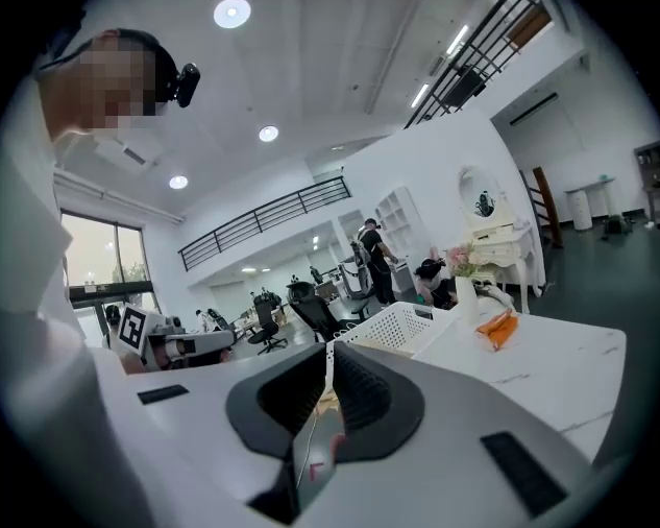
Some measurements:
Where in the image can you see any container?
(x=396, y=329)

